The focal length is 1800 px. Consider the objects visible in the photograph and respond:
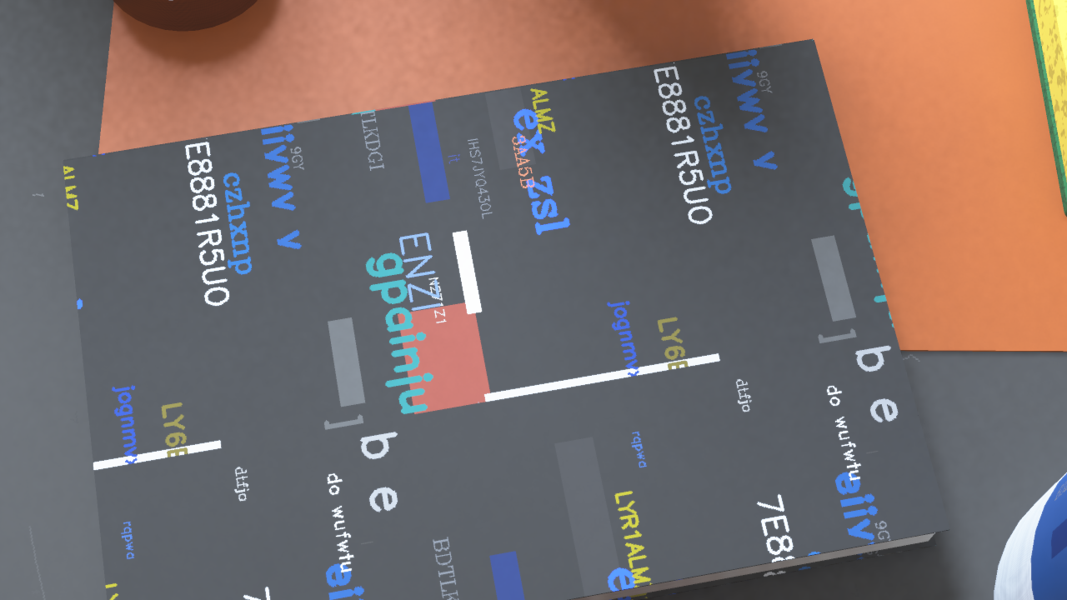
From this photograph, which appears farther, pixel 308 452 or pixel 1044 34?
pixel 1044 34

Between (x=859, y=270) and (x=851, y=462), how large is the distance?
0.192 feet

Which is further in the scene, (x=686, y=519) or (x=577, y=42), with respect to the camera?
(x=577, y=42)

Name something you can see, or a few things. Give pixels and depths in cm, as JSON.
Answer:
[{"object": "book", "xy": [498, 347], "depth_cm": 51.7}]

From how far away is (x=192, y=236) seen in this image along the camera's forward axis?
0.529 meters

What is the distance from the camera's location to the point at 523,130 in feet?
1.779

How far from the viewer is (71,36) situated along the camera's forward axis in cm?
57.5

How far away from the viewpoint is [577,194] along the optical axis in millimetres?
535

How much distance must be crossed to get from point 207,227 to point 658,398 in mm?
141

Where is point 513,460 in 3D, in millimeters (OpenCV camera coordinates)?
(-5, 45, 504)

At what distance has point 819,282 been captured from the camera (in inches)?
20.66

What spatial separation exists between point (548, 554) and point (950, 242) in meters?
0.161

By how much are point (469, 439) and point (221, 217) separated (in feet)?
0.330

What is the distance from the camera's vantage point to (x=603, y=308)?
1.710 feet

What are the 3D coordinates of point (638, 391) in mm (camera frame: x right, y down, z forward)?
(30, 26, 512)

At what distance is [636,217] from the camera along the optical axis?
532 mm

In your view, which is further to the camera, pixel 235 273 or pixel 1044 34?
pixel 1044 34

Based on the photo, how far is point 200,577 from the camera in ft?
1.612
